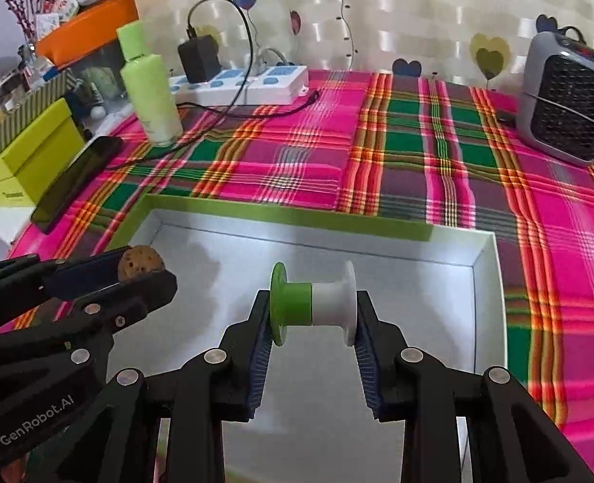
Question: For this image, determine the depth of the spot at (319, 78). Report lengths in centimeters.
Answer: about 36.5 cm

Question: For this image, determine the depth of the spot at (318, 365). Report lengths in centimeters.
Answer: about 14.6 cm

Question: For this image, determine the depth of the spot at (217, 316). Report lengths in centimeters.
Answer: about 17.1 cm

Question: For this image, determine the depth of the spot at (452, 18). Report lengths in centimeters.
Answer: about 28.5 cm

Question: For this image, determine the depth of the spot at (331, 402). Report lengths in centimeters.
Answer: about 13.3 cm

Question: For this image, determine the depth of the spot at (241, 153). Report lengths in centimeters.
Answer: about 26.7 cm

